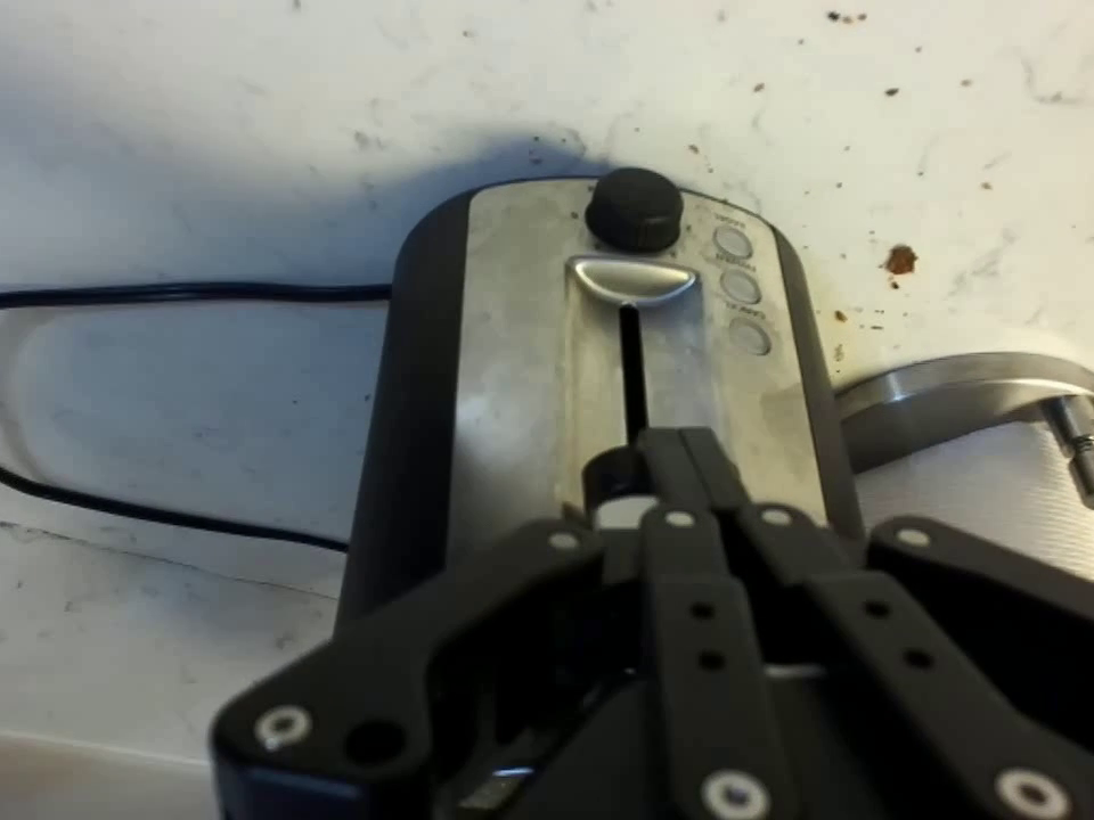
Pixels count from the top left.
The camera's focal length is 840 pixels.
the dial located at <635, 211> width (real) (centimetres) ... 2.7
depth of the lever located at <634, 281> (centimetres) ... 23.2
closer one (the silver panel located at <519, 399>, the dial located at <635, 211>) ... silver panel
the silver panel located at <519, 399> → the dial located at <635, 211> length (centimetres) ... 7.0
